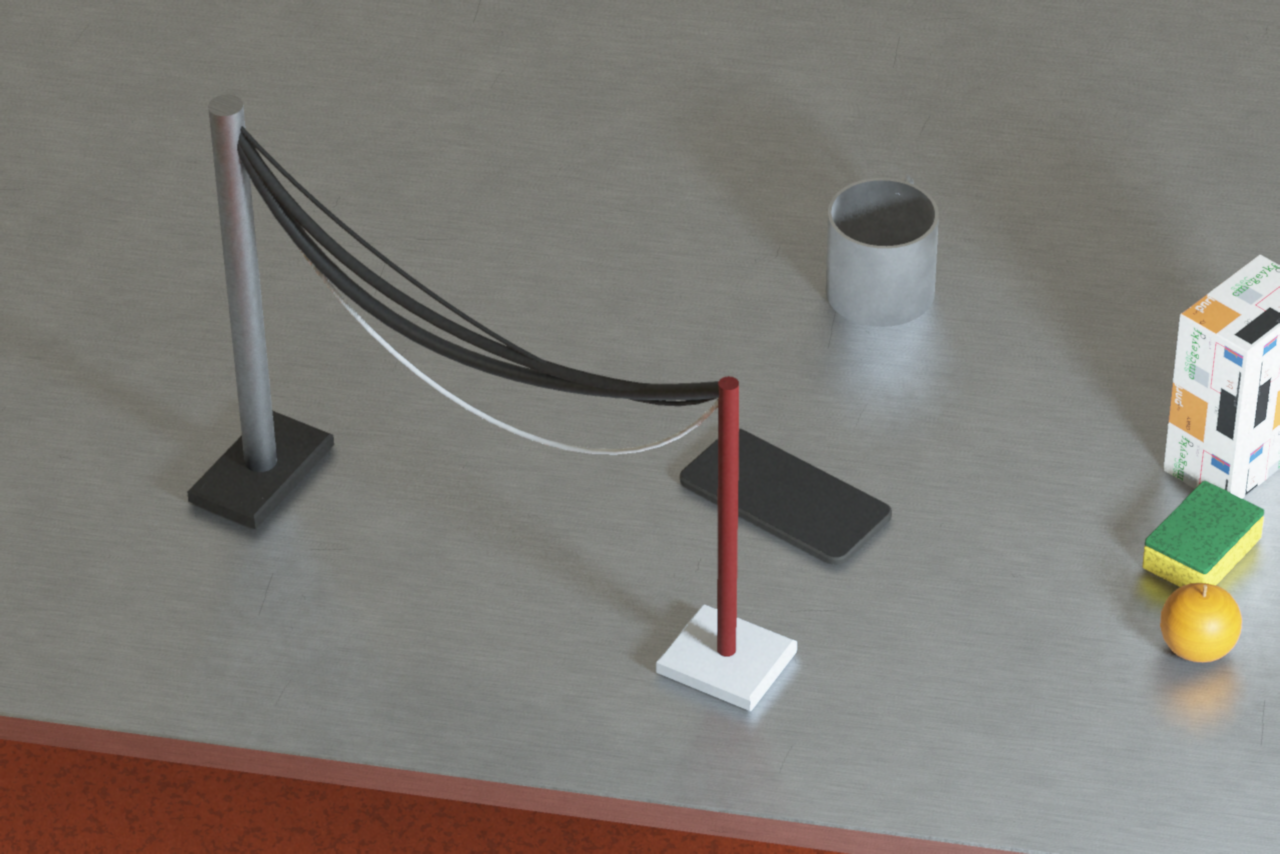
The estimated distance from the phone located at <793, 499> to the sponge located at <1203, 536> is 32 cm.
Measured from the camera, the spot at <1143, 239> is 343 cm away.
Seen from the camera, the spot at <906, 830> lies at a depth of 295 cm.
The distance between the lens and the mug located at <881, 251> is 330 cm.
The scene depth at the phone located at <793, 499> is 319 cm.
From where the picture was taken, the box located at <1228, 384> is about 311 cm away.
